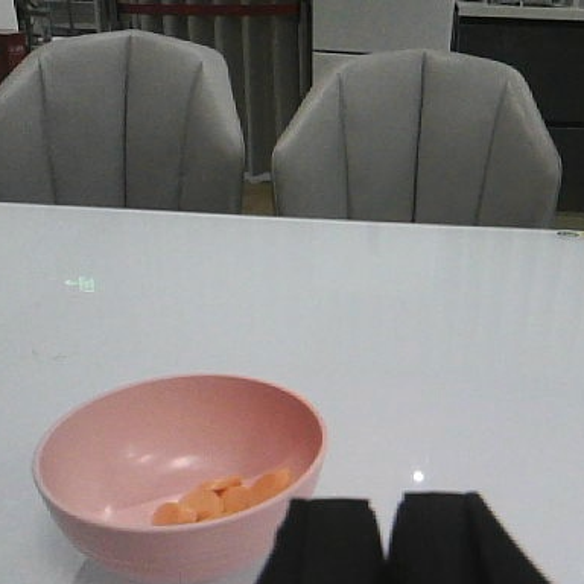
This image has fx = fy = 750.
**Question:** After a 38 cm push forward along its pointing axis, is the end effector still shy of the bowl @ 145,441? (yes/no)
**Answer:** No.

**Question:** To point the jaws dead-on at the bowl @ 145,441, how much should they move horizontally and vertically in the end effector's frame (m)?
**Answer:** 0.117 left, 0.106 down

